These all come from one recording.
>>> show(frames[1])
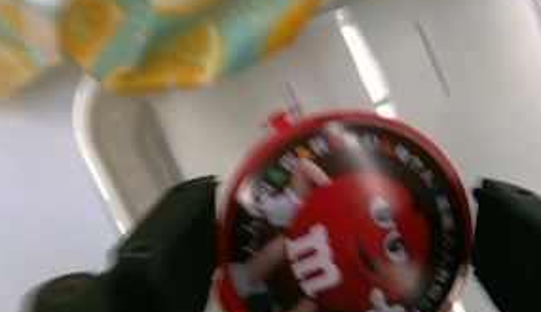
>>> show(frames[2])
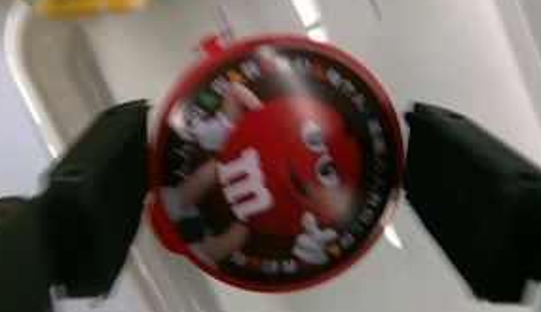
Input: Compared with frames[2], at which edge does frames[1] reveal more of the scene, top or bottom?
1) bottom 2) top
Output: 2
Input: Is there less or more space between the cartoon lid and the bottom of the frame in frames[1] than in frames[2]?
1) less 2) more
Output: 1
